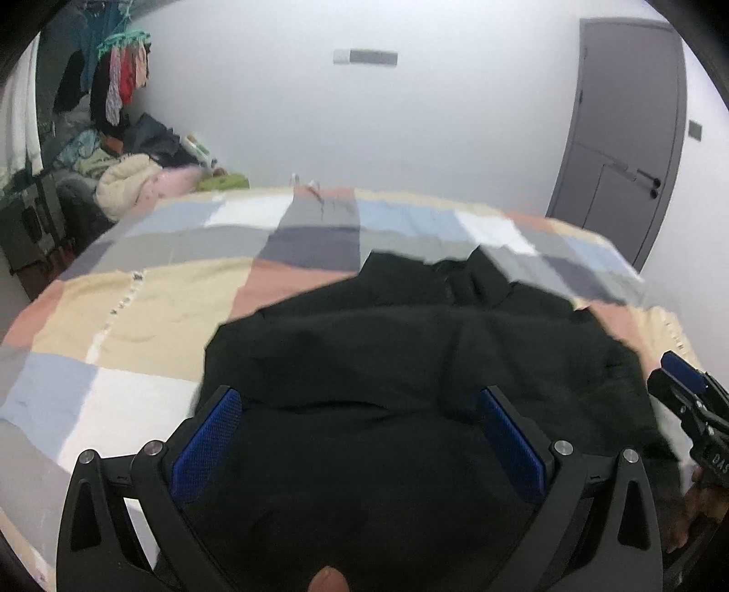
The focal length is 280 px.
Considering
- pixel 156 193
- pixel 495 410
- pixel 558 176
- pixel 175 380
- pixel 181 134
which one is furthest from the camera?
pixel 558 176

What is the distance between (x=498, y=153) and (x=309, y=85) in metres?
1.188

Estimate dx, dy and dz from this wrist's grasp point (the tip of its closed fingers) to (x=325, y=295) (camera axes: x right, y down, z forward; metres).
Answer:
(-0.037, -0.046, 0.189)

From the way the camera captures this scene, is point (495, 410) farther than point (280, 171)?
No

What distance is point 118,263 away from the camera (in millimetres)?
431

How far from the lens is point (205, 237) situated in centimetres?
50.9

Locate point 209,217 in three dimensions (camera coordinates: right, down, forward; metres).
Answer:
(-0.355, -0.209, 0.581)

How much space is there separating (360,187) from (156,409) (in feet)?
5.278

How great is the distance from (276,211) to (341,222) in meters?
0.165

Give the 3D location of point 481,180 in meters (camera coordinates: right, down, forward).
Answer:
(0.784, -0.794, 1.527)

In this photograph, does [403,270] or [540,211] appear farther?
[540,211]

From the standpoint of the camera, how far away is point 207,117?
47.73 inches

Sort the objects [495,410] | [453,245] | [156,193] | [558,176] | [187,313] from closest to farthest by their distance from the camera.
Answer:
1. [495,410]
2. [187,313]
3. [453,245]
4. [156,193]
5. [558,176]

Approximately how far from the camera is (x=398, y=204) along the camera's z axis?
68.2 cm

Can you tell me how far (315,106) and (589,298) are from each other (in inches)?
60.44

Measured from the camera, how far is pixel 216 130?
127.8cm

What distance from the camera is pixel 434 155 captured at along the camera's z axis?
1.449 meters

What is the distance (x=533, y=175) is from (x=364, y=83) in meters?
1.224

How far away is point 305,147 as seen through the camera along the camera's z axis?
4.654ft

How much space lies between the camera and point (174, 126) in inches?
47.18

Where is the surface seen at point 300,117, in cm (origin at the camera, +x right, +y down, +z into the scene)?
(-32.5, -105.1, 129.2)

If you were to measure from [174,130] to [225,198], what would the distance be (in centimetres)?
123.8

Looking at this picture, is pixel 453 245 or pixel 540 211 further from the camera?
pixel 540 211

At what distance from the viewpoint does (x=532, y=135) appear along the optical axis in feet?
4.193

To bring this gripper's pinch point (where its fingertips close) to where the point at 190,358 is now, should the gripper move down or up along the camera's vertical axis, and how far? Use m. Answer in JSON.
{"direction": "down", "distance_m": 0.030}

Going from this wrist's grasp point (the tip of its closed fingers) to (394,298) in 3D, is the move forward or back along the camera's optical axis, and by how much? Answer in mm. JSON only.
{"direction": "forward", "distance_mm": 202}

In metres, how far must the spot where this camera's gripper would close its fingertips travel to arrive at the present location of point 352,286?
0.217
